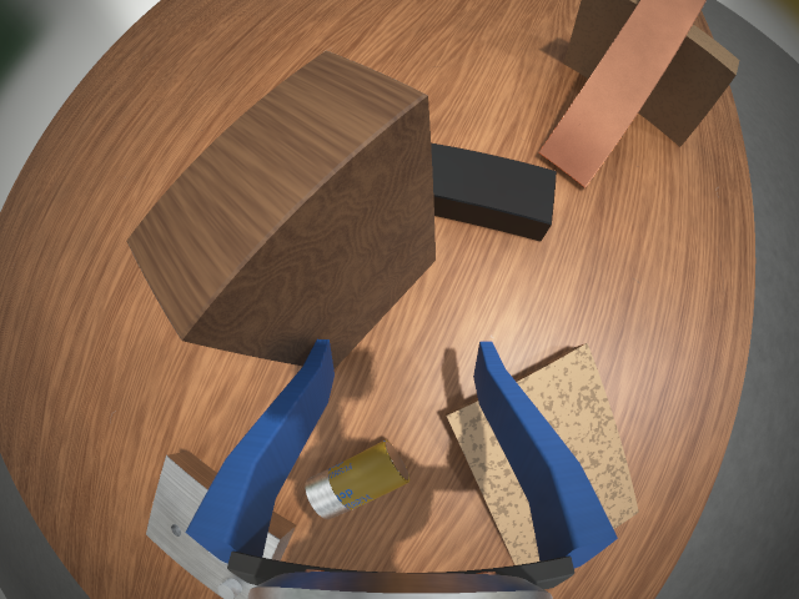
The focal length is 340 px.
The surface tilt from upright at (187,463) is 1 degree.
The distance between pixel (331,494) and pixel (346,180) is 14.7cm.
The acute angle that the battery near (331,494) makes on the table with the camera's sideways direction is 30 degrees.
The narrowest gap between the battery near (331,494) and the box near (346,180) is 4.8cm.
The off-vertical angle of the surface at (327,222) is 0 degrees.
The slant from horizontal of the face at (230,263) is 2 degrees.
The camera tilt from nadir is 16 degrees.
